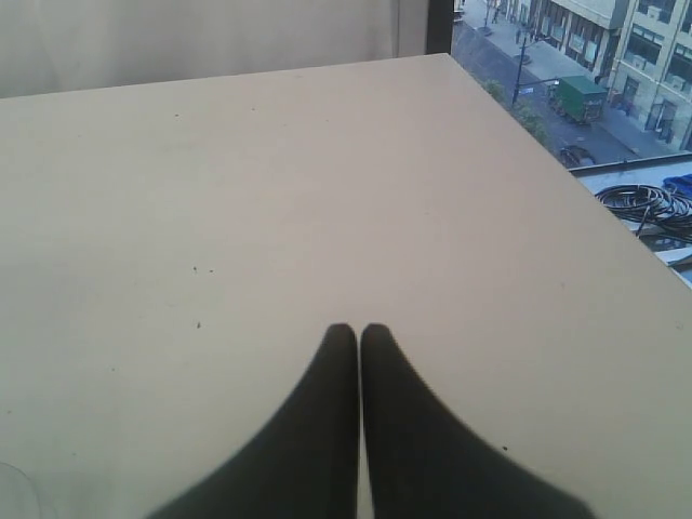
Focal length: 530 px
Input: Could you estimate how far point (484, 327) is from the camera?
Output: 0.359 metres
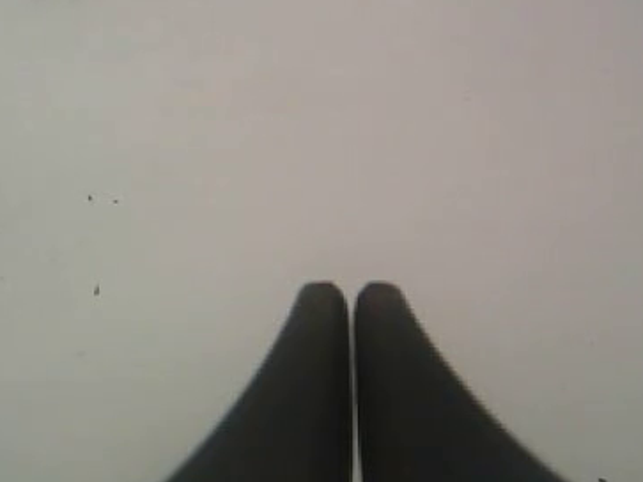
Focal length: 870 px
Input: Could you estimate how far point (332, 0) is from the camera?
Output: 0.540 metres
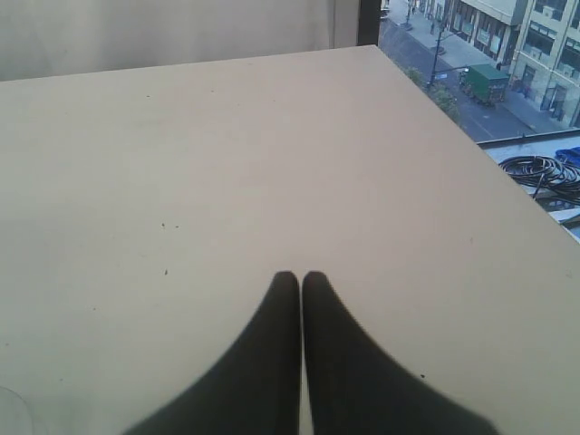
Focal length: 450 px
Input: Could you estimate how far point (319, 158) is from the camera?
Output: 0.499 metres
